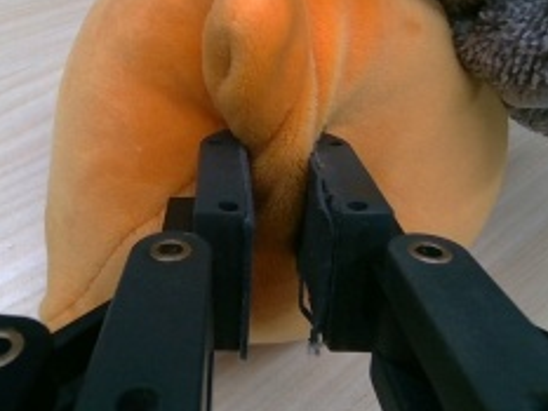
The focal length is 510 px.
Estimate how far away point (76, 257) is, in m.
0.121
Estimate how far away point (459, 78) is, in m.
0.123
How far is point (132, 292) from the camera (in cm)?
6.3
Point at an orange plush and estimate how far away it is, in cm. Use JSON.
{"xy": [264, 34], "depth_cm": 8.8}
